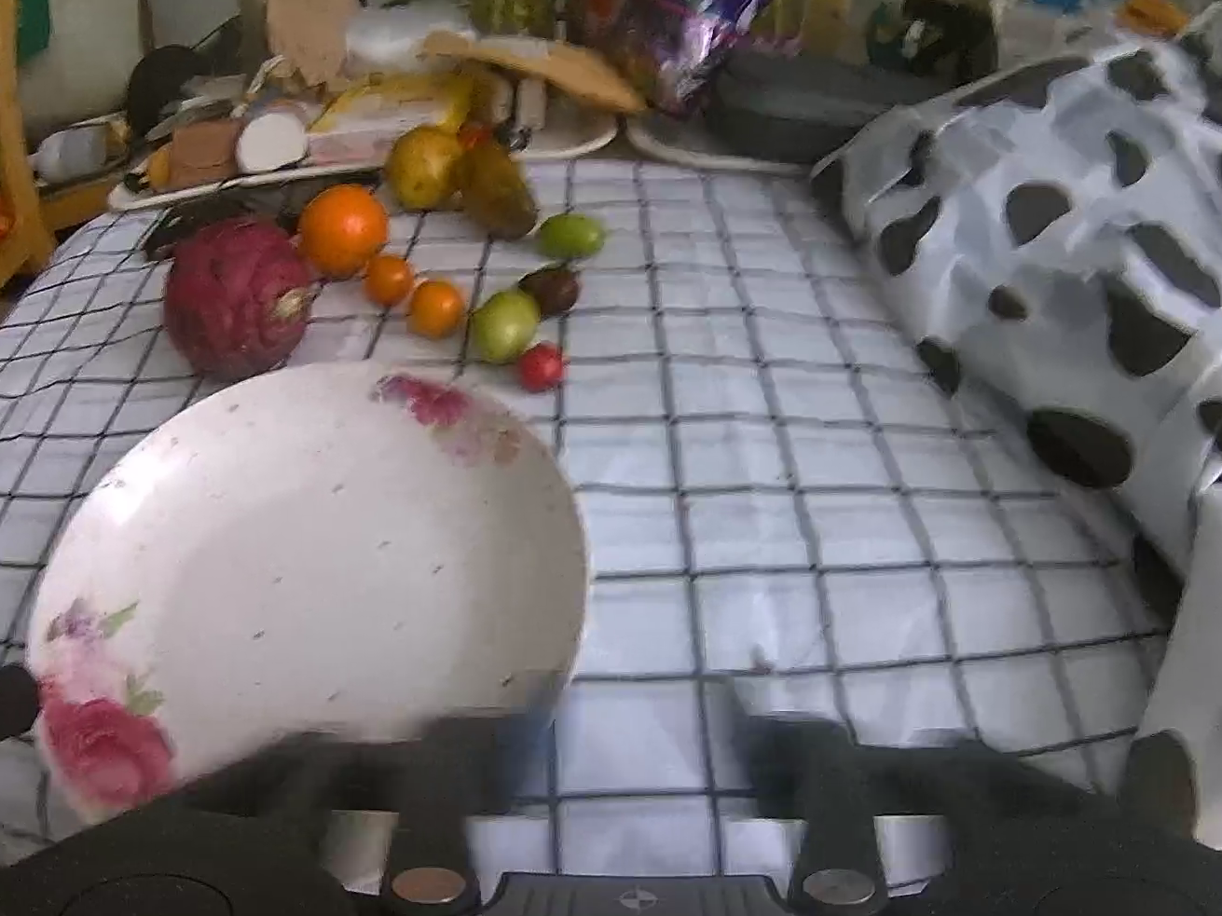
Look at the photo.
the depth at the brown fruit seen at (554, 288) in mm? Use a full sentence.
Along the camera's viewing axis, the brown fruit seen at (554, 288) is 320 millimetres out.
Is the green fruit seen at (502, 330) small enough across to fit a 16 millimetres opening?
No
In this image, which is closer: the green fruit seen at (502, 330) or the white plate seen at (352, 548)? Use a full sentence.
The green fruit seen at (502, 330) and the white plate seen at (352, 548) differ in depth, and the closer of them is the white plate.
